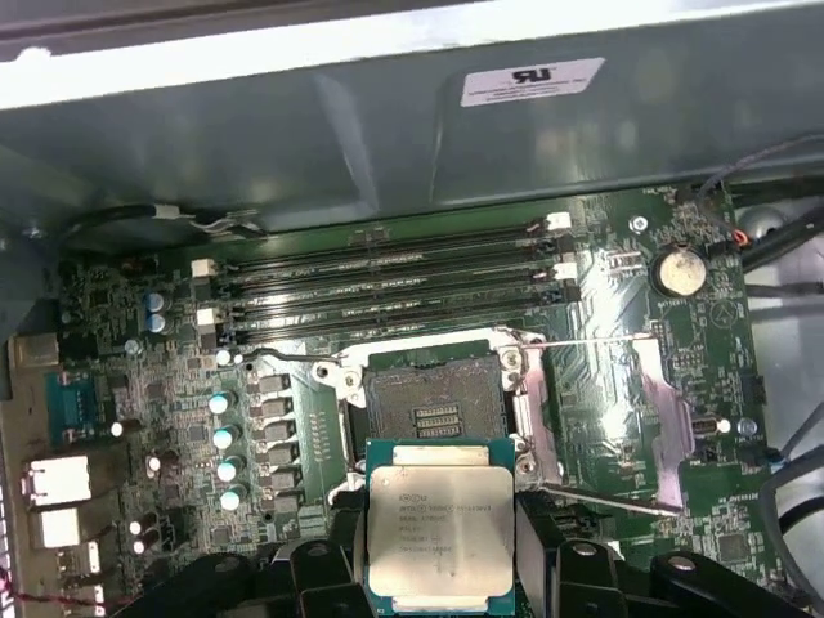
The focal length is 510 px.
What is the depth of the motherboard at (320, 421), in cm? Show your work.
Real span ~ 30.3 cm
Opposite edges: (53, 446), (761, 381)
Span in the image = sqrt((761 - 53)**2 + (446 - 381)**2) = 711 px
Depth = focal length * real span / span in the image = 510 * 30.3 / 711 = 21.7 cm
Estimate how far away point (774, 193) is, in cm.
23.9
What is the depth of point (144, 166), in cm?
13.3
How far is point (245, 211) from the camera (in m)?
0.195
